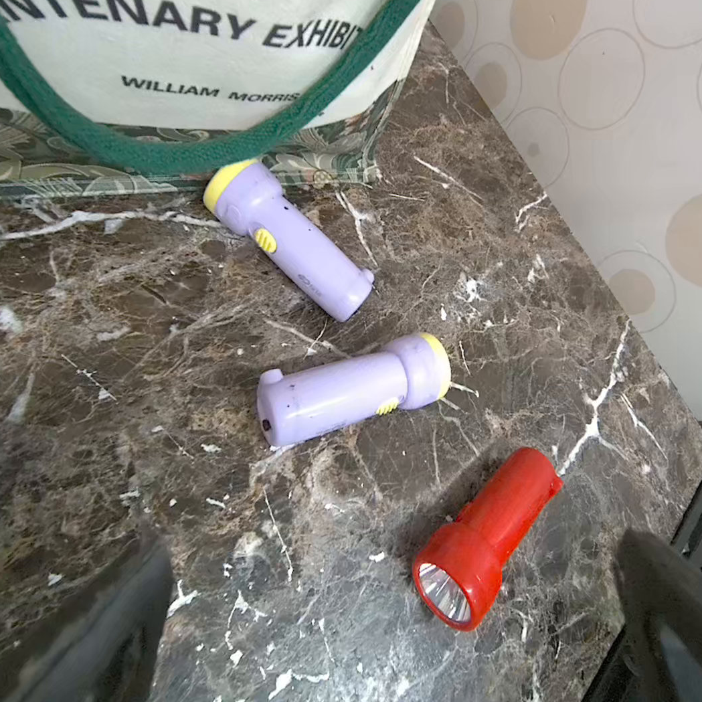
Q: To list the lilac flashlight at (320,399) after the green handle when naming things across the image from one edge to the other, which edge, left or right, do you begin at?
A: left
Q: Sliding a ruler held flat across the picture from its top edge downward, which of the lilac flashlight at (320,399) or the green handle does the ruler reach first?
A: the green handle
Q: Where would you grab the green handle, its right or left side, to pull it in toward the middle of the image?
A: right
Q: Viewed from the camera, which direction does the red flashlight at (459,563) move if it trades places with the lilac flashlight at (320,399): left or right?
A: left
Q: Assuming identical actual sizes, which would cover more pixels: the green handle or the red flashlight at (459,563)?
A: the green handle
